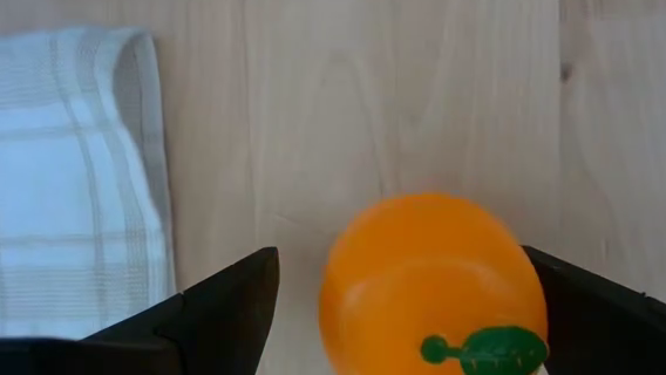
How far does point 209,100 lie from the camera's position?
12.1cm

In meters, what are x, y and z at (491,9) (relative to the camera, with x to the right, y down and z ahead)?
(0.045, -0.050, 0.106)

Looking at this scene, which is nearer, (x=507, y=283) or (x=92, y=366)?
(x=92, y=366)

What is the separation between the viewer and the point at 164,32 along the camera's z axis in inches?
4.82

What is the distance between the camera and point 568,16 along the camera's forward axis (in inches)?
4.04

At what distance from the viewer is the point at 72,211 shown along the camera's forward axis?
0.12m

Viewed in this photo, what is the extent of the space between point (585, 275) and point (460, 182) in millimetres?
41

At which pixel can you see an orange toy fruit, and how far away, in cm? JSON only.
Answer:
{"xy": [432, 299], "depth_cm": 6.5}

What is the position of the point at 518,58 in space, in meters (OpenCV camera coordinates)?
(0.052, -0.036, 0.105)

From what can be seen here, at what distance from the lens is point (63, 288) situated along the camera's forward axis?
124 millimetres

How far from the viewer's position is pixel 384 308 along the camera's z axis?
0.220 ft

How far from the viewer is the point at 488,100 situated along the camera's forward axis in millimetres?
107

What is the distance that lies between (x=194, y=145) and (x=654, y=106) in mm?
134

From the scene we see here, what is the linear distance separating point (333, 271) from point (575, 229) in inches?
2.89

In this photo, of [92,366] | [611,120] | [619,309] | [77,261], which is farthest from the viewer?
[77,261]

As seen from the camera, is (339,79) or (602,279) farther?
(339,79)

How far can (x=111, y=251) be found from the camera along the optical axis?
12.1 centimetres

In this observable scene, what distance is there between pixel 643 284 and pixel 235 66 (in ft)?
0.44
